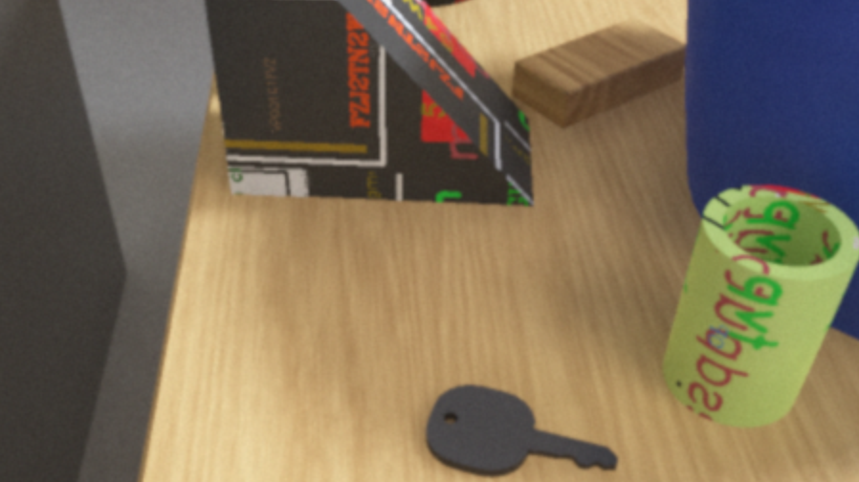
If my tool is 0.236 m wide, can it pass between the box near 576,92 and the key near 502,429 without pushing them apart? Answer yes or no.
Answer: no
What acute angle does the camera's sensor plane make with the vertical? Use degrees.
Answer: about 39°
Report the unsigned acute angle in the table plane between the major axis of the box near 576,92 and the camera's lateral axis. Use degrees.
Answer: about 36°
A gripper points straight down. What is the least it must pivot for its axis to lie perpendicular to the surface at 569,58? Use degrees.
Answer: about 0°
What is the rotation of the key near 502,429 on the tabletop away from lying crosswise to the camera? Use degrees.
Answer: about 17°
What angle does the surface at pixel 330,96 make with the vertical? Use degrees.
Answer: about 0°
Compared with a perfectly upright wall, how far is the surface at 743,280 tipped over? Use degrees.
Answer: about 0°
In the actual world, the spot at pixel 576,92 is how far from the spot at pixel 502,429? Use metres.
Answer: about 0.156 m
